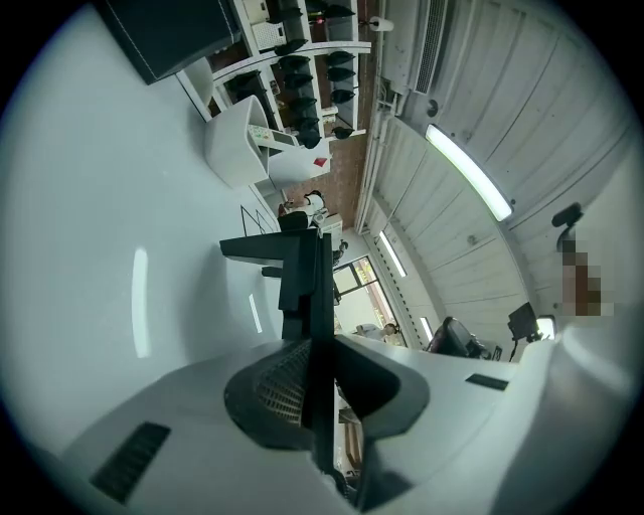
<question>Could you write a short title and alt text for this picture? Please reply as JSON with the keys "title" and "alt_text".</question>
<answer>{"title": "Fisheye View from a Gripper Camera", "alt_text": "A sideways fisheye view past a dark gripper over a glossy white surface, with shelves of dark items, a brick wall and a white ceiling with strip lights in the background."}</answer>
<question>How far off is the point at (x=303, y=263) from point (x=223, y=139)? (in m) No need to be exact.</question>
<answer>Roughly 0.2m.</answer>
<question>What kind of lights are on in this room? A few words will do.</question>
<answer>Long white ceiling strip lights</answer>
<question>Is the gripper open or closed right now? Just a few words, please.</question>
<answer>It looks closed</answer>
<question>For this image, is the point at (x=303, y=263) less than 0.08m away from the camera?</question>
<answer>no</answer>
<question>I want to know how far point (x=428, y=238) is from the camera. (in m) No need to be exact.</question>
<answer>About 2.6m from the camera.</answer>
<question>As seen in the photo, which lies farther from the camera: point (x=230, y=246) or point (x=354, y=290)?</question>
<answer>It's point (x=354, y=290).</answer>
